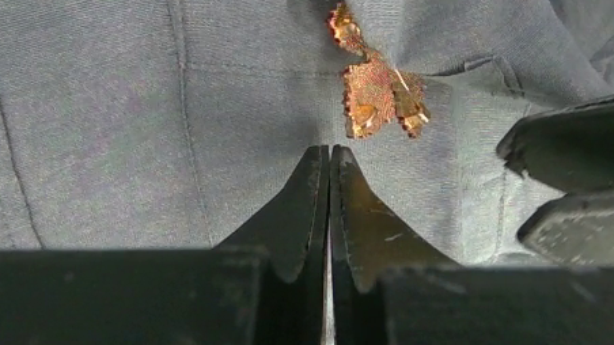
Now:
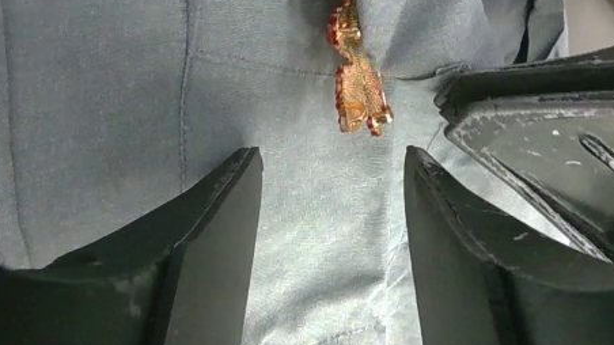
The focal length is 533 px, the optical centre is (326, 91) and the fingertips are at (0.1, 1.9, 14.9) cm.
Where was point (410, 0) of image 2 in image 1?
out of view
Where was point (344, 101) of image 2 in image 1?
[351, 104]
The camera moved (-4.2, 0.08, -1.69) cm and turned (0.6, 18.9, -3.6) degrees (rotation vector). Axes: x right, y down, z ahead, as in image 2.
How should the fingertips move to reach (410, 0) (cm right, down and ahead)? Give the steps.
Match in image 1: out of view, so can't triangulate
Depth ≈ 15.5 cm
Right of the camera = (x − centre x) × depth ÷ focal length = (410 − 326) × 15.5 ÷ 533 = 2.4 cm
Down from the camera = (y − centre y) × depth ÷ focal length = (0 − 91) × 15.5 ÷ 533 = -2.6 cm
Offset = (right, down, depth) − fingertips = (2.4, -2.6, 15.5) − (0.1, 1.9, 14.9) = (2.3, -4.5, 0.6) cm
If I closed now, would that point be between the fingertips? no
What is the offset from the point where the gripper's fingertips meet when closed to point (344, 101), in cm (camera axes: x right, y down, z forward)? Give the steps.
Match in image 1: (351, 104)
Lens distortion: small
With the camera's turn undone = (351, 104) rotated by (-0.6, -18.9, 3.6) degrees = (170, 106)
Shift in x = 170 − 344 = -174 px
Pixels from centre = 170 − 326 = -156 px
Depth = (focal length × move right − pixels from centre × move ahead) ÷ shift = (533 × (-4.2) − (-156) × (-1.69)) ÷ (-174) = (-2238.6 − 263.64) ÷ (-174) = -2502.24 ÷ (-174) = 14.4 cm
Right of the camera = (x − centre x) × depth ÷ focal length = (344 − 326) × 14.4 ÷ 533 = 0.5 cm
Down from the camera = (y − centre y) × depth ÷ focal length = (101 − 91) × 14.4 ÷ 533 = 0.3 cm
Offset = (right, down, depth) − fingertips = (0.5, 0.3, 14.4) − (0.1, 1.9, 14.9) = (0.4, -1.6, -0.5) cm
If I closed now, would that point be between the fingertips? maybe
